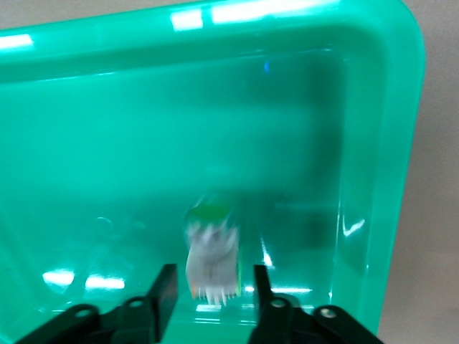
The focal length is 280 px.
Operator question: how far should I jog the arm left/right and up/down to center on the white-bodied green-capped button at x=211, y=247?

left by 0.3 centimeters, up by 1.4 centimeters

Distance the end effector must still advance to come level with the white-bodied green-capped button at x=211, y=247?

1.7 centimeters

